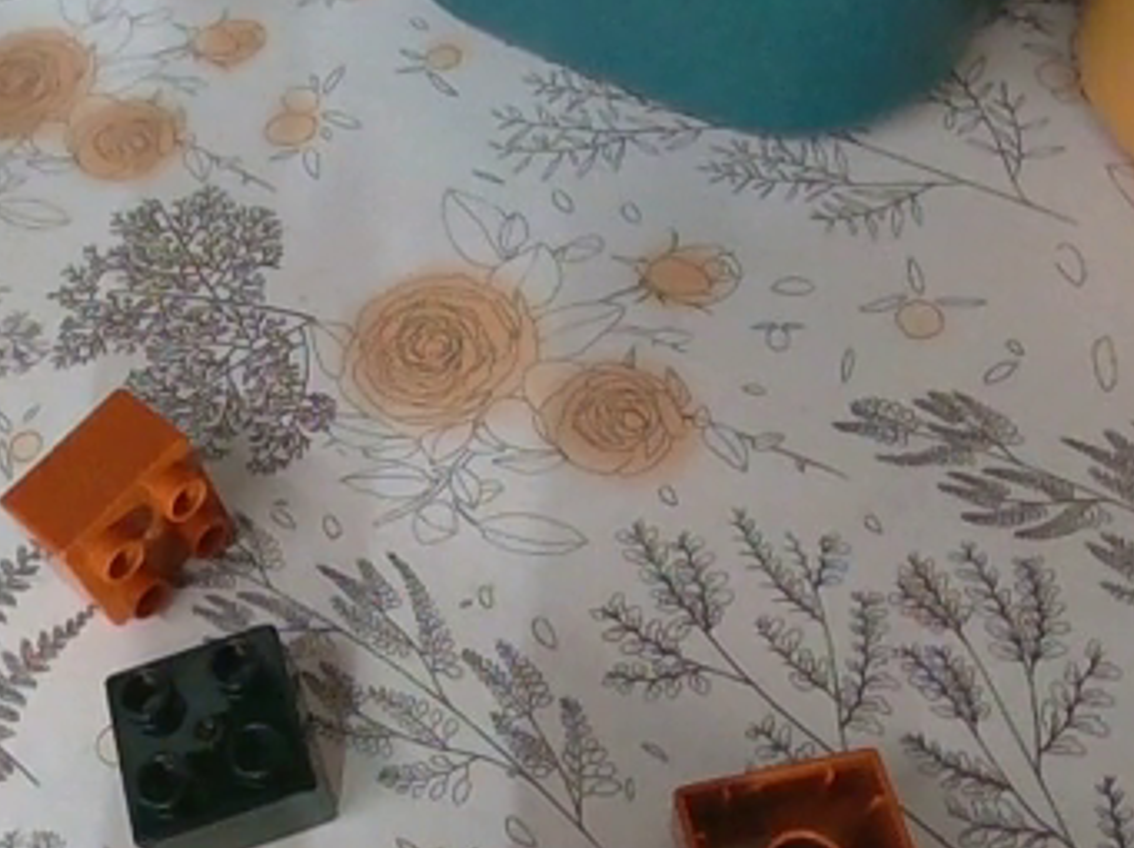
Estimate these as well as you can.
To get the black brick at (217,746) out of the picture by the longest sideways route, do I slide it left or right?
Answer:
right
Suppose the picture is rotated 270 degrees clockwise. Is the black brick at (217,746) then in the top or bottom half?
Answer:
bottom
